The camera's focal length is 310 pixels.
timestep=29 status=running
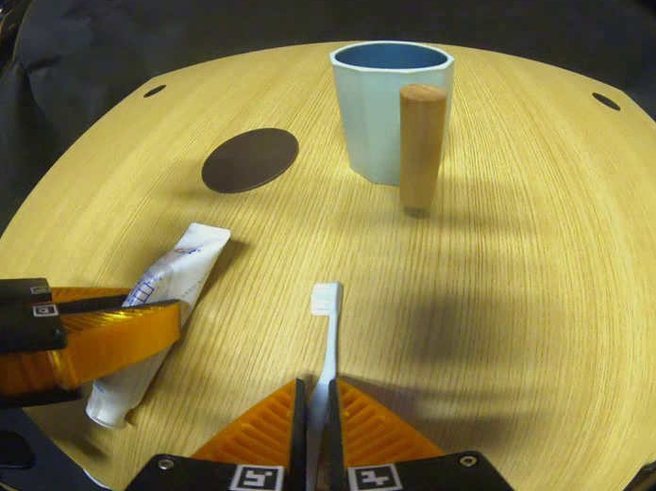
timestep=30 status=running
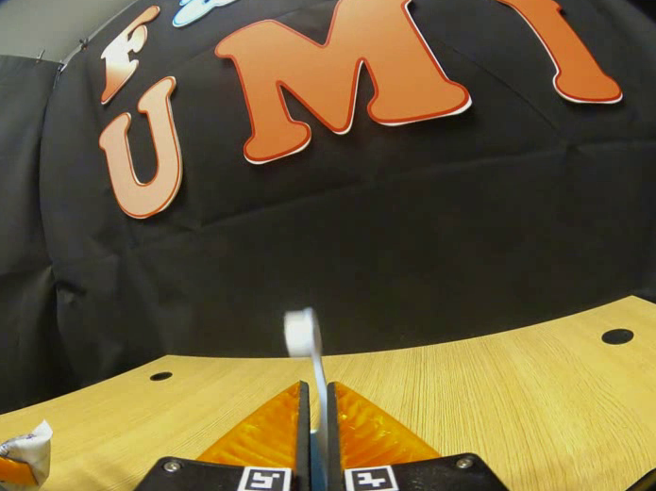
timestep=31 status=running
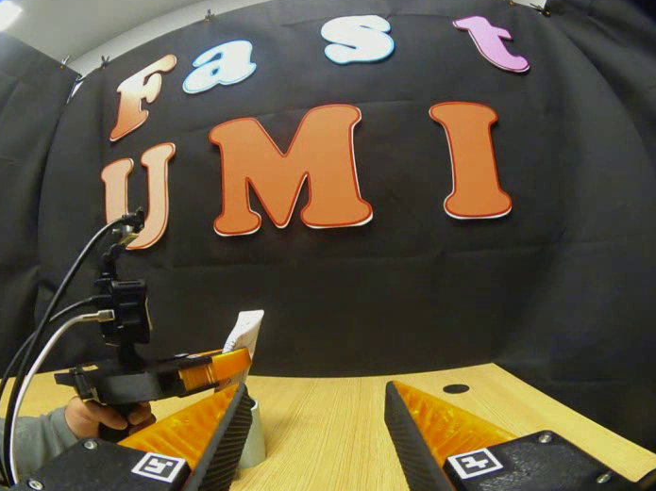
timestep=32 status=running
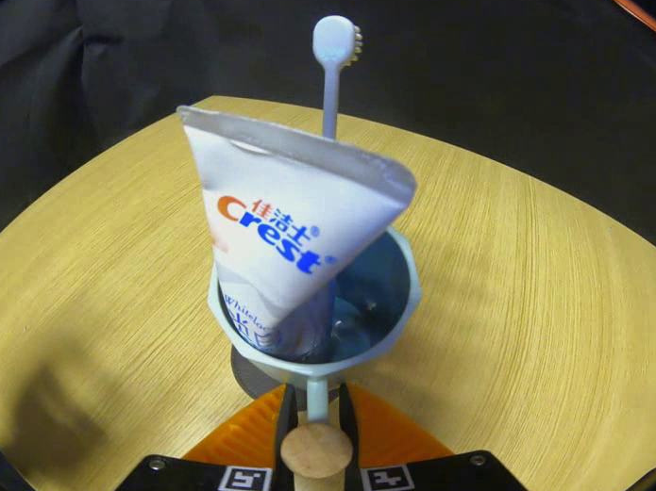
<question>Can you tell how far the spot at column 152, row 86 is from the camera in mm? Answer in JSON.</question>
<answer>{"answer_mm": 606}</answer>
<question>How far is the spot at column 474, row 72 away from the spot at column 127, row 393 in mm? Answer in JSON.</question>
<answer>{"answer_mm": 575}</answer>
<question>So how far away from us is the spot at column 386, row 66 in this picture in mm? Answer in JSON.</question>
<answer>{"answer_mm": 400}</answer>
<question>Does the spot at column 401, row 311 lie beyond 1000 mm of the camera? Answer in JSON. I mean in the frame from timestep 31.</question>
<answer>{"answer": false}</answer>
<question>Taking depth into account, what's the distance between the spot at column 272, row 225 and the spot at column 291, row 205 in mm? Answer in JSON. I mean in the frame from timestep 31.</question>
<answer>{"answer_mm": 67}</answer>
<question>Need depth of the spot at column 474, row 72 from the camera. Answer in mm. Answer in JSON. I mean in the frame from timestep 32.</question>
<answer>{"answer_mm": 341}</answer>
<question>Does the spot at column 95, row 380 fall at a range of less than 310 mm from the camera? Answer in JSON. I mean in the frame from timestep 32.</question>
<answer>{"answer": true}</answer>
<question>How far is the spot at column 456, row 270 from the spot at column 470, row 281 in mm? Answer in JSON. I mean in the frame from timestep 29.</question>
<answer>{"answer_mm": 13}</answer>
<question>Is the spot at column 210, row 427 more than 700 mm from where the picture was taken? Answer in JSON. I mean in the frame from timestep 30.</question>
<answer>{"answer": false}</answer>
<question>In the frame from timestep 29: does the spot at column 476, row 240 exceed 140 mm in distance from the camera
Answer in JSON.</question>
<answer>{"answer": true}</answer>
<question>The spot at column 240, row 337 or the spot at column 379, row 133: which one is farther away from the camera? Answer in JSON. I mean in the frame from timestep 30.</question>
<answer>{"answer": "spot at column 240, row 337"}</answer>
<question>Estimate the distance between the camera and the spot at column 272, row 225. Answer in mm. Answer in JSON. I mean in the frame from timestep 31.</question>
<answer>{"answer_mm": 696}</answer>
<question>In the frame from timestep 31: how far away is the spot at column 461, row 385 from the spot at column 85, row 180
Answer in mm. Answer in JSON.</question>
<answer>{"answer_mm": 1285}</answer>
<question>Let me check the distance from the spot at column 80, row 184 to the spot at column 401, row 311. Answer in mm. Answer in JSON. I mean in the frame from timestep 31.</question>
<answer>{"answer_mm": 1092}</answer>
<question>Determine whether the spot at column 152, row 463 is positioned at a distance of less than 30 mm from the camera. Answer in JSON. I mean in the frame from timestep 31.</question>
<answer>{"answer": false}</answer>
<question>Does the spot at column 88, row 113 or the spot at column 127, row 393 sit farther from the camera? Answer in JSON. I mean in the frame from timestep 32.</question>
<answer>{"answer": "spot at column 88, row 113"}</answer>
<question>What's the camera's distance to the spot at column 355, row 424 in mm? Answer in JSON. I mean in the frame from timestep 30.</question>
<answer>{"answer_mm": 99}</answer>
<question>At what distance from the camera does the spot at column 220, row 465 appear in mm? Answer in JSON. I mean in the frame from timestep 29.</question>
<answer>{"answer_mm": 63}</answer>
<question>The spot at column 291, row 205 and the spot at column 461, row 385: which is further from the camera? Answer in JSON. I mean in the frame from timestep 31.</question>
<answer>{"answer": "spot at column 291, row 205"}</answer>
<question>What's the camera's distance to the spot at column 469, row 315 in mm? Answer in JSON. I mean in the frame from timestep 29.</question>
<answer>{"answer_mm": 166}</answer>
